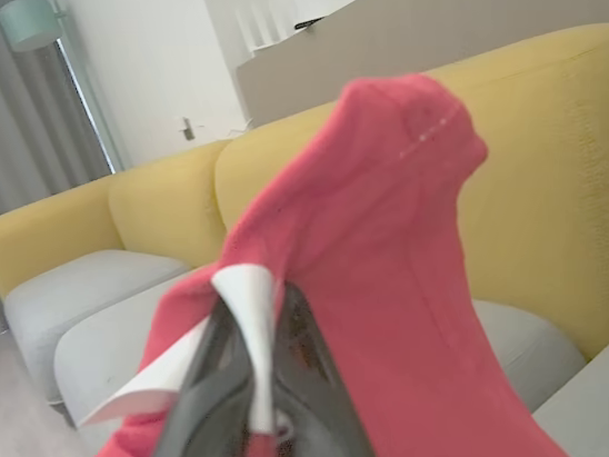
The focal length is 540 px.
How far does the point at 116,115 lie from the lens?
2.960m

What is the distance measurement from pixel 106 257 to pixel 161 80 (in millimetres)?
792

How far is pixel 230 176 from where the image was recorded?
1.518m

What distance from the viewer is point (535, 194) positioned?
76.2 centimetres

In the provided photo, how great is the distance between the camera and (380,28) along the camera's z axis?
1.301 metres

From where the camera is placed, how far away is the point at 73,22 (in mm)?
2948

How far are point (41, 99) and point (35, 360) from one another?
2.234 metres

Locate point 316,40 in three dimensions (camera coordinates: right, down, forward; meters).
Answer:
(0.029, -0.502, 1.491)

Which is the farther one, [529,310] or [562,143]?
[529,310]

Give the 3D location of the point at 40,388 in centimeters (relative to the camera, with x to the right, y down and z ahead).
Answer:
(-80.1, 48.7, 156.4)

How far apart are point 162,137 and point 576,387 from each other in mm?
2289

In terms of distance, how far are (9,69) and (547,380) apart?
3418 mm

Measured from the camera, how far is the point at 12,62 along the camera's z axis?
10.378ft

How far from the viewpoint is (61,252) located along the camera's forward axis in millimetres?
2503

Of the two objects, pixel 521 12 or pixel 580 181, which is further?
pixel 521 12

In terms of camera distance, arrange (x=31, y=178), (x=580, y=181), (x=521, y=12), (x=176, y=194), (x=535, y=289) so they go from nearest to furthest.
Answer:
(x=580, y=181) < (x=535, y=289) < (x=521, y=12) < (x=176, y=194) < (x=31, y=178)

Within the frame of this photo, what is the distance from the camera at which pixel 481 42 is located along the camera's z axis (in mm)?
1106

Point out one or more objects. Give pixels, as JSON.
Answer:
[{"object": "garment", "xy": [412, 276]}]
